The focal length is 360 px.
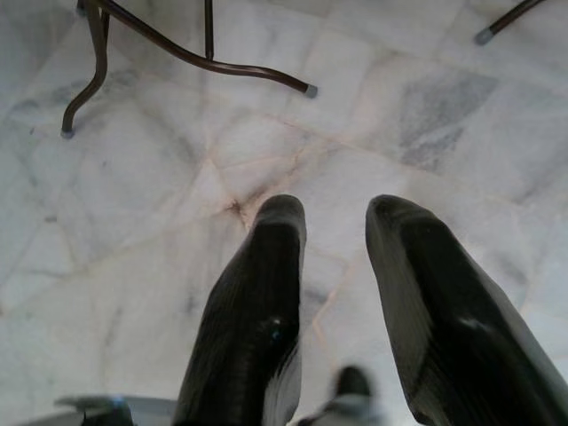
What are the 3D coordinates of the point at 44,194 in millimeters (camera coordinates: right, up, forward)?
(-604, 28, 903)

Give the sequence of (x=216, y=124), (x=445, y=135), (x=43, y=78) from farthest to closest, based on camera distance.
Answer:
(x=43, y=78)
(x=216, y=124)
(x=445, y=135)

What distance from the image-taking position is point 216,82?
2.934 feet

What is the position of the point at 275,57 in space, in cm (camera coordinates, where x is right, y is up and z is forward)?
(-2.0, 36.7, 88.3)

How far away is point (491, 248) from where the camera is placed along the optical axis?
0.659 metres

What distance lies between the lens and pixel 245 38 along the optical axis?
916 millimetres

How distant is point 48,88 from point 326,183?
0.828 metres

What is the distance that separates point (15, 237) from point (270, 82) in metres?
0.737

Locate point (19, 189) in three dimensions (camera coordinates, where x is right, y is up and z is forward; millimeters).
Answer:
(-682, 43, 922)

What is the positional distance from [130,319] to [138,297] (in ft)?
0.156

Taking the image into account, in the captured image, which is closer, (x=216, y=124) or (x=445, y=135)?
(x=445, y=135)

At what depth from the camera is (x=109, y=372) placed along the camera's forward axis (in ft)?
2.438

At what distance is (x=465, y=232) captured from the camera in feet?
2.214

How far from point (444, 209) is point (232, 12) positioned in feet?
2.397

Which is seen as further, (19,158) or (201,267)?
(19,158)

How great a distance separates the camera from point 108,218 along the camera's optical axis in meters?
0.849

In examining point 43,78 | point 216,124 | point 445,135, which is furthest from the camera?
point 43,78

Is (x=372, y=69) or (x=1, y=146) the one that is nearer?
(x=372, y=69)

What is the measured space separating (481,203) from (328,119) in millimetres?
359

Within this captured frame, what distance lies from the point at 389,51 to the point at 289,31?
252mm

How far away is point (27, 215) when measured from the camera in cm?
89.7

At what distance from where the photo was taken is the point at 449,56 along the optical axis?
2.642 feet

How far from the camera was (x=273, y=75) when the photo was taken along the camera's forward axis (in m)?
0.765
